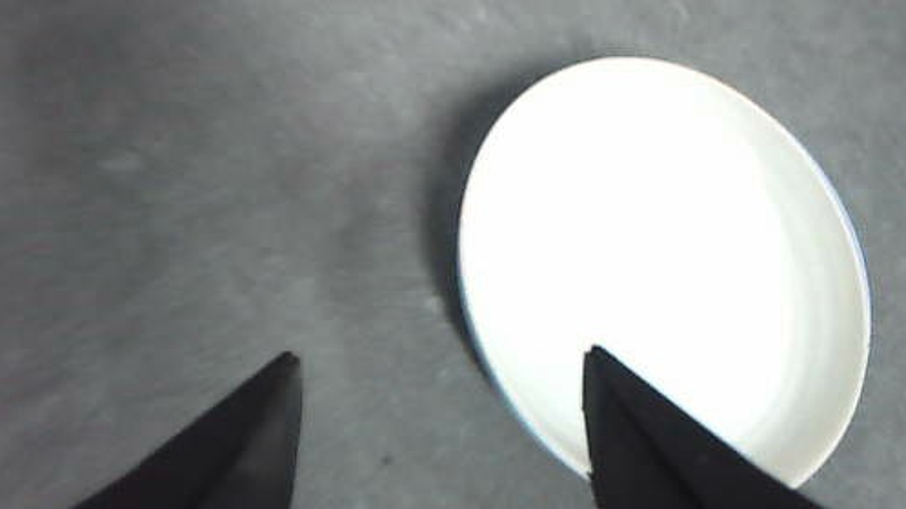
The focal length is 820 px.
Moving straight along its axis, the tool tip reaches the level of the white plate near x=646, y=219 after 10 in.
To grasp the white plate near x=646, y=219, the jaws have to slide right.
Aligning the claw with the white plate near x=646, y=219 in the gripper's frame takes 4 in right and 4 in down.
